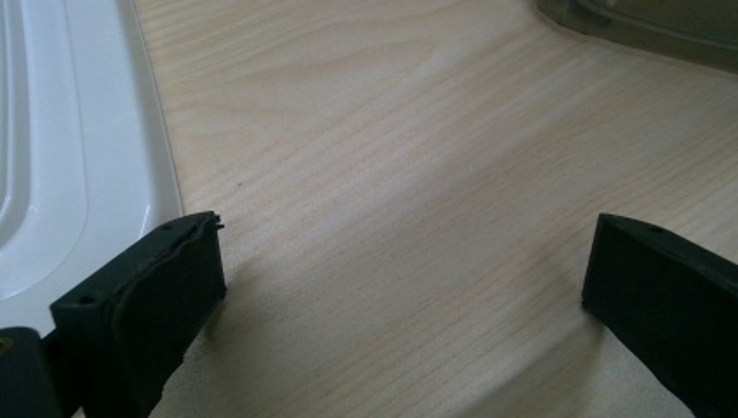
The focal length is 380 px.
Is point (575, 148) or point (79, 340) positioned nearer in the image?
point (79, 340)

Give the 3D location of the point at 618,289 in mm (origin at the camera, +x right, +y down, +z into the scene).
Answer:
(51, 16, 76)

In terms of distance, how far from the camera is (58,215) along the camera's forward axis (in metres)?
0.109

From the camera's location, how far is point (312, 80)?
0.429 feet

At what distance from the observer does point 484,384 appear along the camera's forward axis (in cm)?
9.0

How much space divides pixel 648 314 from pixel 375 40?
0.387 feet

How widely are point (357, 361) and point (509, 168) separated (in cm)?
7.1

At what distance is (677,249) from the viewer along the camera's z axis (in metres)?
0.067

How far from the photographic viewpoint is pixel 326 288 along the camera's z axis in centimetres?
10.0

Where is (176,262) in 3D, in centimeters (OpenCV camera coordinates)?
(-3.6, 1.0, 7.0)

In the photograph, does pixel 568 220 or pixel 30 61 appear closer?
pixel 568 220

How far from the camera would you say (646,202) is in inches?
4.33

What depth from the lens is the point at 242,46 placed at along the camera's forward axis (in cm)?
13.8

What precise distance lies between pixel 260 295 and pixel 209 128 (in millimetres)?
59

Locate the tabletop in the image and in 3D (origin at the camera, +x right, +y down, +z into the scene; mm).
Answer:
[392, 175], at (7, -10, 114)

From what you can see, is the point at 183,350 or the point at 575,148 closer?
the point at 183,350

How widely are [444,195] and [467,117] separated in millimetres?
30

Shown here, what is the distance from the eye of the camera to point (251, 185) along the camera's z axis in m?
0.113
